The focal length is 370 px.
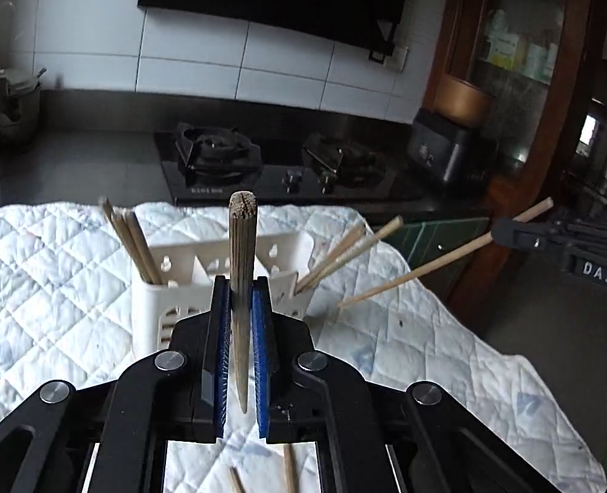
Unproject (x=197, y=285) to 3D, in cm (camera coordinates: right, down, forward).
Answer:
(-8.9, 3.4, 30.7)

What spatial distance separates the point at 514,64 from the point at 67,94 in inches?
63.47

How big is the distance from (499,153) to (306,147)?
0.792 meters

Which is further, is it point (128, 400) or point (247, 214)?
point (247, 214)

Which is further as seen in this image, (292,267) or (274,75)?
(274,75)

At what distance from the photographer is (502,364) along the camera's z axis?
1.625ft

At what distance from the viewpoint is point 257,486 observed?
11.83 inches

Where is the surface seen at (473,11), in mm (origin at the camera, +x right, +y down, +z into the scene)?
(769, -934, 1221)

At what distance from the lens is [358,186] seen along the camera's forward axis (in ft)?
3.546

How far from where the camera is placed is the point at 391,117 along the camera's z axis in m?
1.507

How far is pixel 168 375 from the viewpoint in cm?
7.2

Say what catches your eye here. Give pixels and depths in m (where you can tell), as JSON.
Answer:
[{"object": "quilted mat", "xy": [46, 275], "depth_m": 0.426}, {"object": "white plastic utensil holder", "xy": [172, 286]}]

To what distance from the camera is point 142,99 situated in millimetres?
992

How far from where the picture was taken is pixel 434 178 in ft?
4.029

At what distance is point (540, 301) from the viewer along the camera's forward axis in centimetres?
166.7

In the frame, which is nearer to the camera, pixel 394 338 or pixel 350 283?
pixel 394 338

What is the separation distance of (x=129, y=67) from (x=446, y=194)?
1.123 metres

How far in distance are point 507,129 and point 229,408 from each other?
142.0 centimetres
